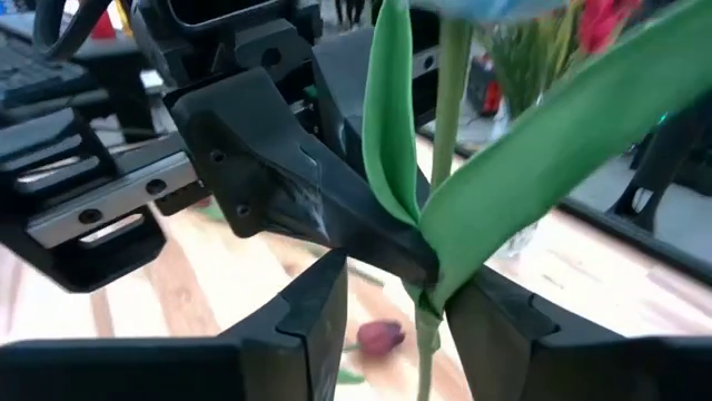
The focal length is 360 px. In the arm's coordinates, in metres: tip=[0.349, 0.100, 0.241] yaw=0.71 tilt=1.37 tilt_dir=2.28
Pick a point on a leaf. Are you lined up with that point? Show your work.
Leaf: pixel (523, 156)
Where the gripper would land if lowered vertically: (396, 261)
Error right in the image ≈ 0.022 m
Error up in the image ≈ -0.017 m, after correcting for the viewing angle (in raw pixels, the point is above the landing spot)
Image right, in the arm's axes = (cos(yaw), sin(yaw)) = (cos(0.71), sin(0.71)) = (0.758, 0.652)
Image up, in the arm's axes = (-sin(yaw), cos(yaw)) = (-0.652, 0.758)
Move = error right × image right + error up × image up = 0.022 × (0.758, 0.652) + (-0.017) × (-0.652, 0.758) = (0.028, 0.001) m
Target = tip + move = (0.349, 0.100) + (0.028, 0.001) = (0.377, 0.101) m
Distance to move = √(0.028² + 0.001²) = 0.028 m
Lined up (within 0.02 m)? 0.028 ≥ 0.02, so no
